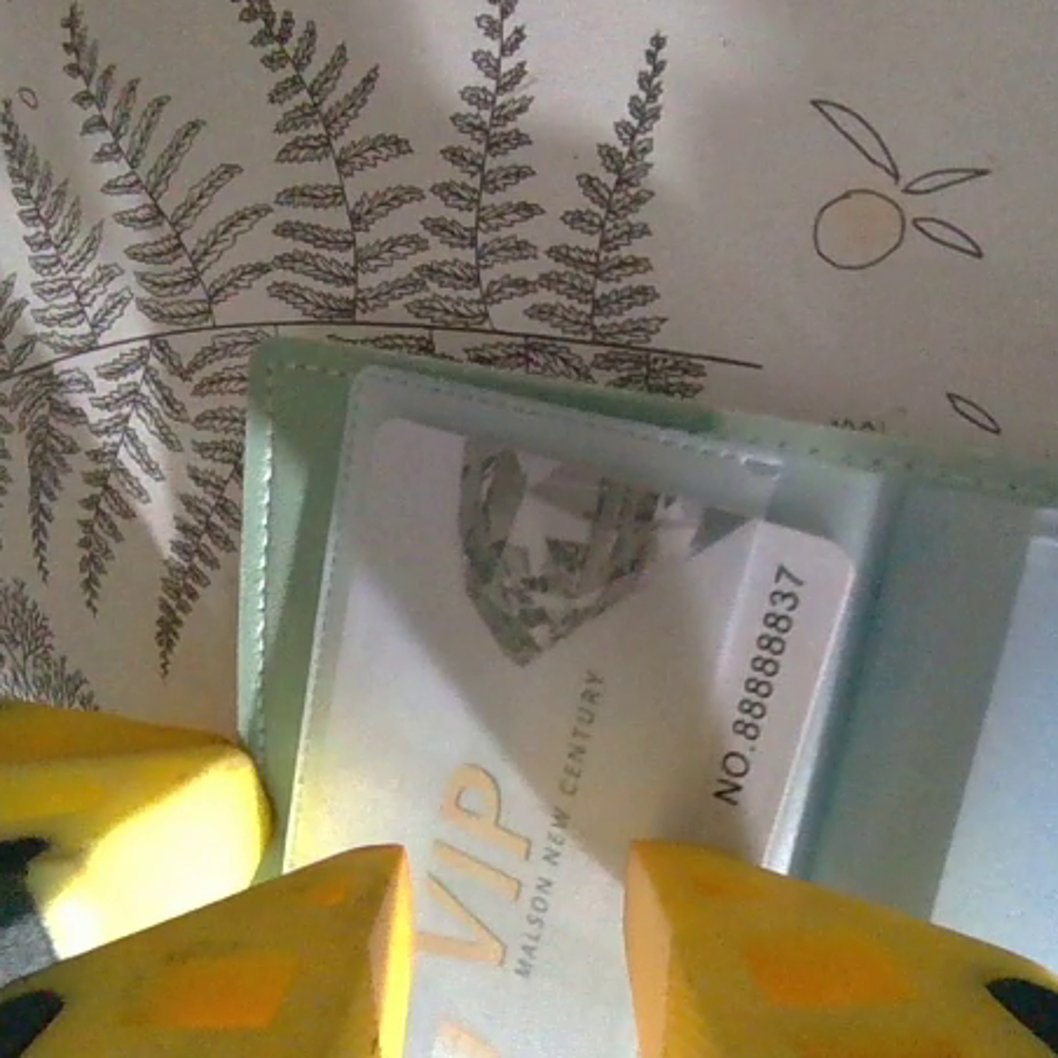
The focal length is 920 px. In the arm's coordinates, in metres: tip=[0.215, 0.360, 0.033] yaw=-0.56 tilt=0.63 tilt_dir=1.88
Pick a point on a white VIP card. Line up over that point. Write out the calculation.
White VIP card: pixel (572, 658)
Going straight down, the gripper lands at: (553, 863)
Offset right in the image ≈ 0.003 m
Offset up in the image ≈ 0.023 m
Image right, in the arm's axes = (cos(yaw), sin(yaw)) = (cos(-0.56), sin(-0.56)) = (0.847, -0.531)
Image up, in the arm's axes = (-sin(yaw), cos(yaw)) = (0.531, 0.847)
Move = offset right × image right + offset up × image up = 0.003 × (0.847, -0.531) + 0.023 × (0.531, 0.847) = (0.015, 0.018) m
Target = tip + move = (0.215, 0.360) + (0.015, 0.018) = (0.230, 0.378) m
Length of the move = √(0.015² + 0.018²) = 0.023 m
Lined up to begin with (within 0.02 m)? 0.023 ≥ 0.02, so no
